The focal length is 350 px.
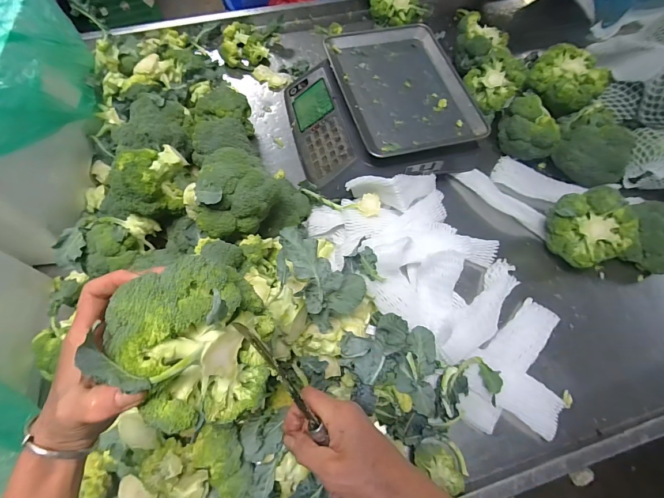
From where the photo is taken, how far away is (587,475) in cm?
115.2

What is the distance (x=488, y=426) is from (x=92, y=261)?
2.088 feet

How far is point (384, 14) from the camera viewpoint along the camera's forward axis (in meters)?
0.826

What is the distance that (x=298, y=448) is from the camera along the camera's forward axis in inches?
11.56

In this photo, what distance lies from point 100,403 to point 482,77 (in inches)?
32.32

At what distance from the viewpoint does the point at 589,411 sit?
21.64 inches

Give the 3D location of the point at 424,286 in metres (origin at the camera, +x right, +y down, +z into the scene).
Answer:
(0.157, 0.064, 0.586)

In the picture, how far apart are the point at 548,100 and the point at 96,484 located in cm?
93.8

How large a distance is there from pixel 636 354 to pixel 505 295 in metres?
0.234

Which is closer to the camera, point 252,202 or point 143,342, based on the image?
point 143,342

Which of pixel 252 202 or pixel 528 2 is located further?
pixel 528 2

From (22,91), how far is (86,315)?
42.7cm

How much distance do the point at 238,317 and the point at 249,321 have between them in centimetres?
1.4

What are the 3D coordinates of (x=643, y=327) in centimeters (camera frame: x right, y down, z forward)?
(54.4, 13.7, 60.4)

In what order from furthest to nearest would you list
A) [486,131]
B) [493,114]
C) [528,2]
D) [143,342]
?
1. [528,2]
2. [493,114]
3. [486,131]
4. [143,342]

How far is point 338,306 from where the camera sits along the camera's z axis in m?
0.457

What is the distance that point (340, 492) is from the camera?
26.2 centimetres

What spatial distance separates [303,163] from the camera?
2.323ft

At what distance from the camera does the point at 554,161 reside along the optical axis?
2.223 feet

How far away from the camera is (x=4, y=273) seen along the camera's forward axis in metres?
0.477

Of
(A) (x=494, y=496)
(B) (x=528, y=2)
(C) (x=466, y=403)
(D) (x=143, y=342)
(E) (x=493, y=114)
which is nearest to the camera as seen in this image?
(D) (x=143, y=342)

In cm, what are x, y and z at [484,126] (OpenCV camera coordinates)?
(27.4, -22.0, 62.2)

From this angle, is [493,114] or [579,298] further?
[493,114]
